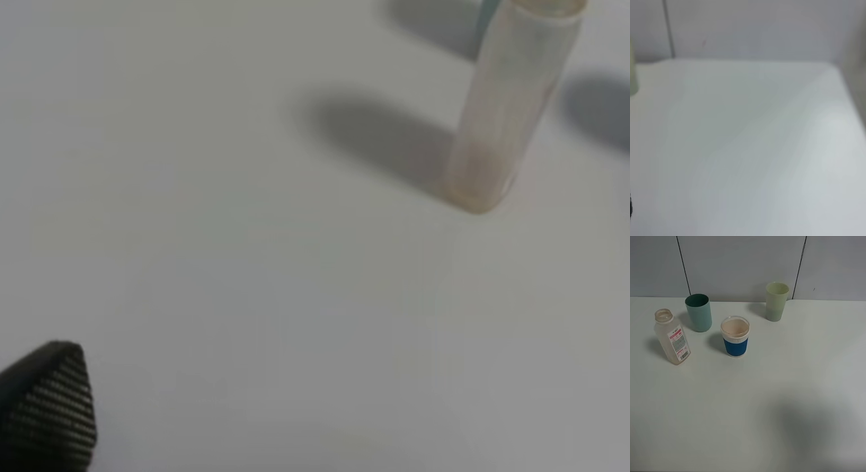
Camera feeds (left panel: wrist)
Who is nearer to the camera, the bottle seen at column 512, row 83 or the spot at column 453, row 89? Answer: bottle seen at column 512, row 83
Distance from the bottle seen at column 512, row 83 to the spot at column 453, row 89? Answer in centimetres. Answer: 13.4
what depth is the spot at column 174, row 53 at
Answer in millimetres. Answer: 428
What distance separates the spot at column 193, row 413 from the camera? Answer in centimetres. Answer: 30.6
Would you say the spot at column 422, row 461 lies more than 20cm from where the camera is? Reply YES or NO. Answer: YES
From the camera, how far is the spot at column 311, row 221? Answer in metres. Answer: 0.363
